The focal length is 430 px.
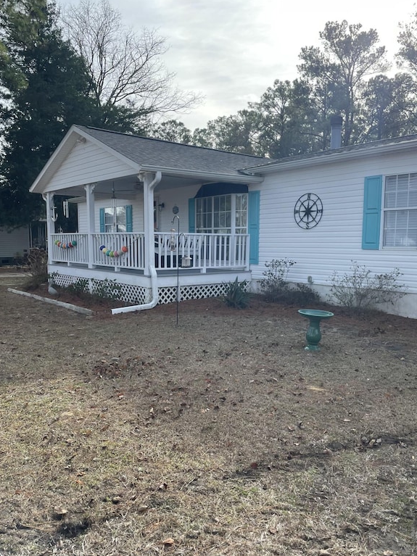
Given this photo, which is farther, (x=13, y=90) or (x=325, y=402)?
(x=13, y=90)

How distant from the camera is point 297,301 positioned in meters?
9.57

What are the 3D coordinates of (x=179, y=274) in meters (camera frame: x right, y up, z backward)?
(-0.66, 0.08, -9.78)

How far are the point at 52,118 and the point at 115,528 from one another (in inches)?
859

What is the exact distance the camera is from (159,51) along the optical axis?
88.8 feet

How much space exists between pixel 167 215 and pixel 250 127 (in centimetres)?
1900

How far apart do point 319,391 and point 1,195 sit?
20.5m

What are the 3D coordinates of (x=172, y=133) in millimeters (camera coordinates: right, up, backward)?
(-2479, 10065, -30270)

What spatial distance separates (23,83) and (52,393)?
10665mm

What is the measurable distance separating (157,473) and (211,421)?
35.7 inches

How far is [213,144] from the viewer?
34.9 metres

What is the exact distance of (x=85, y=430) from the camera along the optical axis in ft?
11.4

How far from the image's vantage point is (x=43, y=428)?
139 inches

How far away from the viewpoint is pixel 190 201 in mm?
12757

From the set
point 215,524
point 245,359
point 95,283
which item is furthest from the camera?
point 95,283

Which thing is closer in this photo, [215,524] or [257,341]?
[215,524]

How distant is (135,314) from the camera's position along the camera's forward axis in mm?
8583

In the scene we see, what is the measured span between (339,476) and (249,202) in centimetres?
881

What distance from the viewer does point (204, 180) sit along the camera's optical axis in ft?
37.4

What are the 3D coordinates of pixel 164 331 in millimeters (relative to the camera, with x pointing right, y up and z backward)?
(-728, -884, -7107)

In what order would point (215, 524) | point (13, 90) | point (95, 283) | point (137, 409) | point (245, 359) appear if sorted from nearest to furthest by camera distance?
point (215, 524)
point (137, 409)
point (245, 359)
point (95, 283)
point (13, 90)

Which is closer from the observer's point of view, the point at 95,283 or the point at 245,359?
the point at 245,359

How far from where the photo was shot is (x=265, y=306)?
9.51 m
